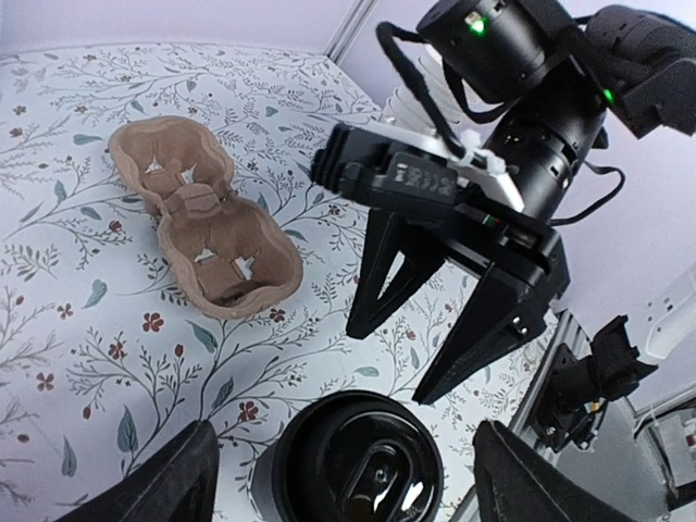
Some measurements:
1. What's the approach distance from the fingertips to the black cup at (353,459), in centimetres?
2.6 centimetres
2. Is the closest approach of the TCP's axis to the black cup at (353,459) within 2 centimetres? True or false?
false
